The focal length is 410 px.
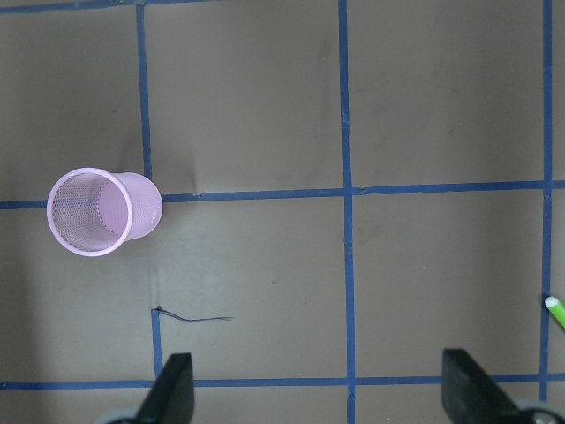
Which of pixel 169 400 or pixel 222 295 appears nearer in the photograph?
pixel 169 400

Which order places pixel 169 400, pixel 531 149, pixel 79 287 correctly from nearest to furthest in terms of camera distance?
pixel 169 400 < pixel 531 149 < pixel 79 287

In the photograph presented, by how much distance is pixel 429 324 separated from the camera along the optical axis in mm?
512

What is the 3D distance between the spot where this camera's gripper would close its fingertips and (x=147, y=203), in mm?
359

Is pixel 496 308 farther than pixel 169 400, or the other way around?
pixel 496 308

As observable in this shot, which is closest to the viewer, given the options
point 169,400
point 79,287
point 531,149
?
point 169,400

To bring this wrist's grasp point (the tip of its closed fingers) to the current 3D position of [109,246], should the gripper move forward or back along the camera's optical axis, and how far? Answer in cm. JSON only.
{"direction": "forward", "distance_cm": 26.1}

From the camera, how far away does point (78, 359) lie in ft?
1.759

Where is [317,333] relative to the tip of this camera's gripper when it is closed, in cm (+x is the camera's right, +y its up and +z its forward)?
(3.0, -9.6, 35.9)

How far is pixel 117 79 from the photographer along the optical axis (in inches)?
19.91

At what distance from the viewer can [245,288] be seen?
519 mm

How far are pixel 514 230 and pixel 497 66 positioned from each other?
0.198 meters

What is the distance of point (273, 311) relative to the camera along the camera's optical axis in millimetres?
520

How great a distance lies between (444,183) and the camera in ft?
1.635

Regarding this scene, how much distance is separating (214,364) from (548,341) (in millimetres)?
419

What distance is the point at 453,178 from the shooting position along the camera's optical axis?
1.633 feet

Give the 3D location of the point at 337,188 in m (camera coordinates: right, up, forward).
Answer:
(0.065, 0.029, 0.505)

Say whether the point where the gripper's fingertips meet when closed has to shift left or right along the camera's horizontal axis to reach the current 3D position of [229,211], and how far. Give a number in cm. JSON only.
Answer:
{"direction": "left", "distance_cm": 8.1}

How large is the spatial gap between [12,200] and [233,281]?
301 millimetres

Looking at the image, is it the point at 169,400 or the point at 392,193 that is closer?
the point at 169,400

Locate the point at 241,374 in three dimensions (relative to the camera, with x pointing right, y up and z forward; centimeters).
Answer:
(-5.5, -20.9, 52.8)

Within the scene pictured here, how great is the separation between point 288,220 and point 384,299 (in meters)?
0.156

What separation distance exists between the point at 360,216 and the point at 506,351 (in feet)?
0.813

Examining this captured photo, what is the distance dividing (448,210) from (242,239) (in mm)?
255

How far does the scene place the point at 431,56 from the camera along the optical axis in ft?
1.601

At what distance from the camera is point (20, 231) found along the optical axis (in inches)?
20.72

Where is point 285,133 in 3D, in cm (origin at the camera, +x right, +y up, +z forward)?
(0.1, 9.6, 50.2)
